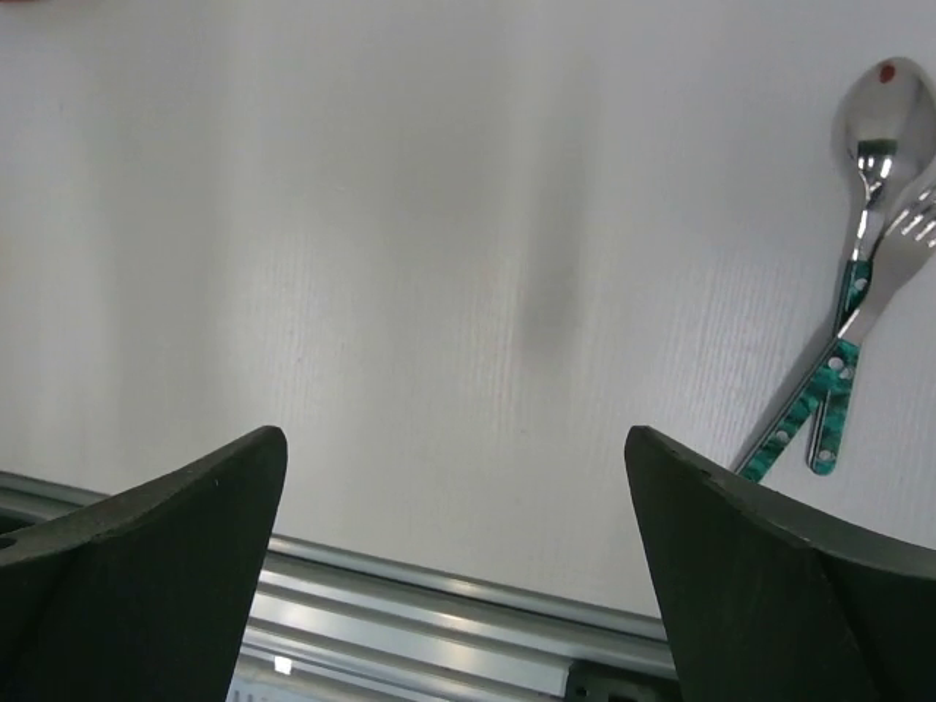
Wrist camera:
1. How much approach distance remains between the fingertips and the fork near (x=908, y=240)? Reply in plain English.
The approach depth from the fingertips to the fork near (x=908, y=240) is about 14.4 centimeters.
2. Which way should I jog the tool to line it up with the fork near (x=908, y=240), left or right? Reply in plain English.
To grasp the fork near (x=908, y=240), the jaws have to slide right.
